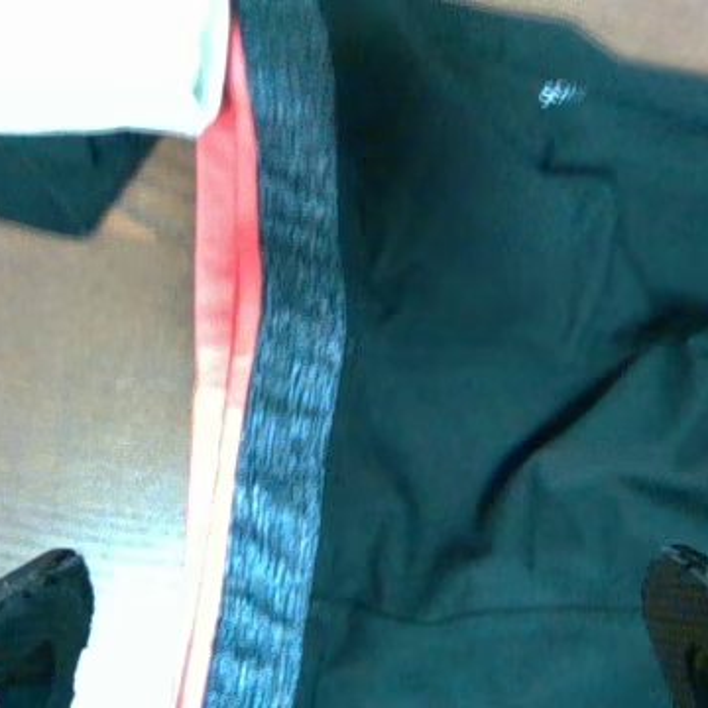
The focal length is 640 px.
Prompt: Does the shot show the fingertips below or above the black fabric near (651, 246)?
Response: below

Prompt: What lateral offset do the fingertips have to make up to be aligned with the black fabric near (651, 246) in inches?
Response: right: 5.5 inches

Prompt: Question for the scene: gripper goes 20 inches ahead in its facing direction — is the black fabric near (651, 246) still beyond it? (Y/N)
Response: N

